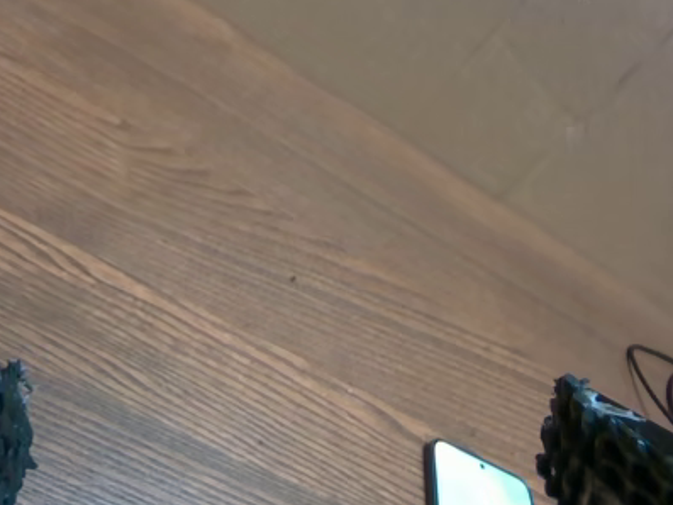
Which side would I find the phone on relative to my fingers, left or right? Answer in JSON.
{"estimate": "right"}
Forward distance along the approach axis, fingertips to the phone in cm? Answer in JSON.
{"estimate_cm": 14.1}
